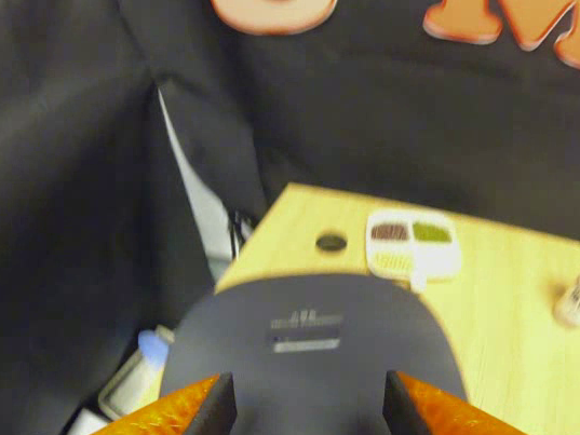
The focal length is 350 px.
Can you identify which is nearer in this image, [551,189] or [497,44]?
[497,44]

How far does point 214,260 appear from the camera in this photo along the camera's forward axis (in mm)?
1464

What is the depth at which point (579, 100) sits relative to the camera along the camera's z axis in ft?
1.255

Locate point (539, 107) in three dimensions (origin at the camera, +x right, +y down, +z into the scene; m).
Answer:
(0.406, -0.221, 0.436)

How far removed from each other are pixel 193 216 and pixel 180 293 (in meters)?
0.356

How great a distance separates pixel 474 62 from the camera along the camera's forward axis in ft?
1.471

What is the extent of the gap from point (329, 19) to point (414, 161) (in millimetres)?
350

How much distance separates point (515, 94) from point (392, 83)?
0.219 meters

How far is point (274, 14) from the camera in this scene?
56.0cm

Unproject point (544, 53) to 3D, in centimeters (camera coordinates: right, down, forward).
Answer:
(38.5, -30.5, 36.8)

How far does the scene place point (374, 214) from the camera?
0.642 meters

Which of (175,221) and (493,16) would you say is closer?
(493,16)

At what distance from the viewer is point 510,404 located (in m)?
0.306

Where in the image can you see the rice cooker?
[306,382]

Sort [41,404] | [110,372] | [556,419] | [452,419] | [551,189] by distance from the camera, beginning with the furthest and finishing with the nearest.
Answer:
[110,372] → [41,404] → [551,189] → [556,419] → [452,419]

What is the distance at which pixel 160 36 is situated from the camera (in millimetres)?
715

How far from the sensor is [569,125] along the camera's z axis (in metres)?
0.422

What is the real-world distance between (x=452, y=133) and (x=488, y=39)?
0.705 feet
